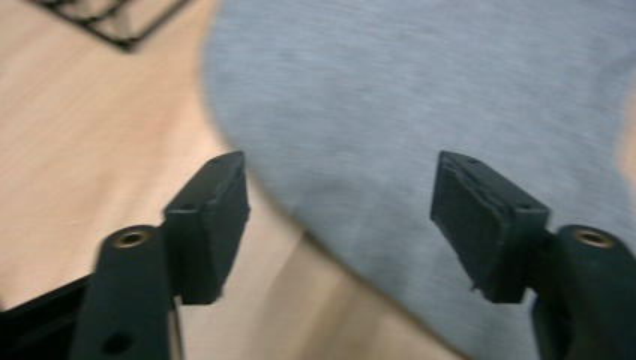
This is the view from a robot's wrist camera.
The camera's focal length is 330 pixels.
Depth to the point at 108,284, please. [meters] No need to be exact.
0.06 meters
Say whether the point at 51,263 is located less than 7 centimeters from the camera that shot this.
no
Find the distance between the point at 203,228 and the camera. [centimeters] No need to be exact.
7 centimeters
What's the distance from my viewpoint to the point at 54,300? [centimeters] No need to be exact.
6 centimeters
